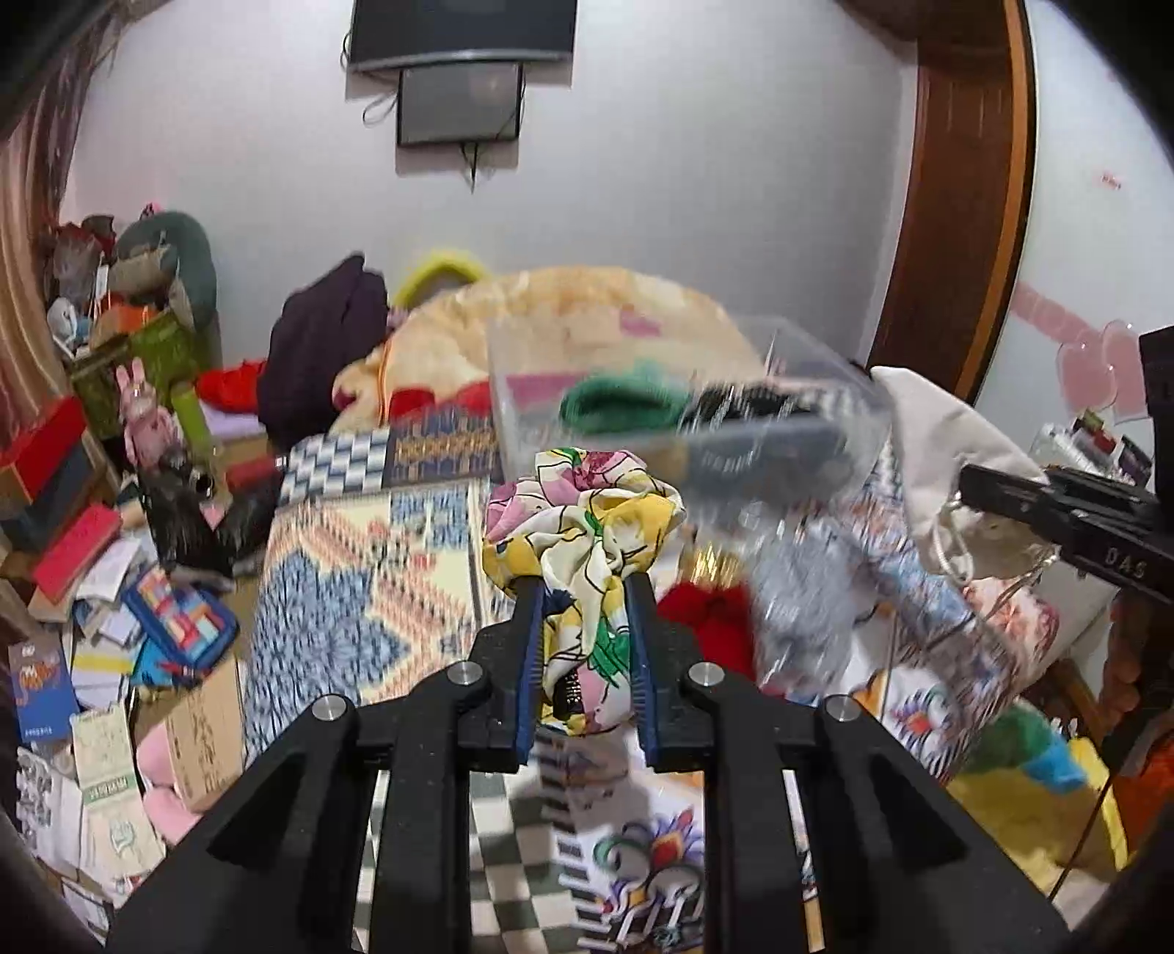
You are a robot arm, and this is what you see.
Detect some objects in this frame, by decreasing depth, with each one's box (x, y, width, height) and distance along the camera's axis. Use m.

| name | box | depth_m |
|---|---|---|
| yellow blanket | [332, 266, 430, 167] | 0.762 |
| dark purple cloth | [258, 253, 130, 196] | 0.723 |
| black plastic bag | [215, 473, 67, 93] | 0.511 |
| clear plastic bin | [487, 309, 405, 204] | 0.250 |
| green scrunchie | [559, 374, 131, 61] | 0.210 |
| red scrunchie | [658, 583, 97, 97] | 0.200 |

